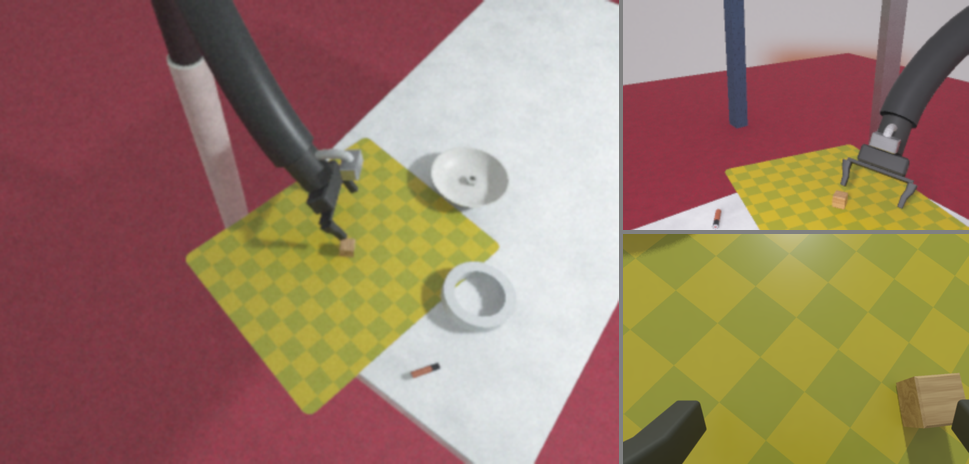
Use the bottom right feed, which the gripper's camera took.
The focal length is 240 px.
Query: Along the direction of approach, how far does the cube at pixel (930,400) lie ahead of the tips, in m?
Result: 0.016 metres.
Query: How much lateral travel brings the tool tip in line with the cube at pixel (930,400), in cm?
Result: Right: 4.6 centimetres.
